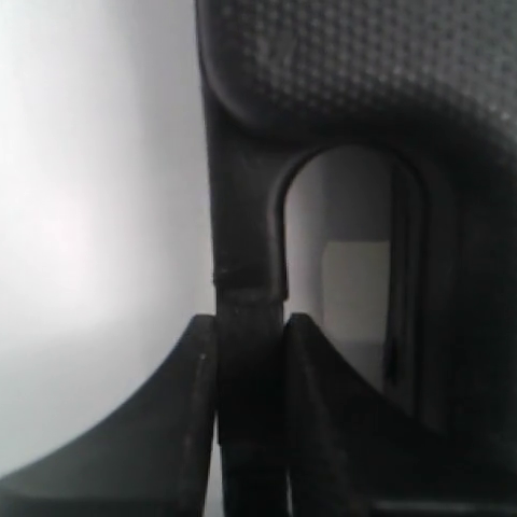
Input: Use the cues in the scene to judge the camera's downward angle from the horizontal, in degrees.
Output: 74 degrees
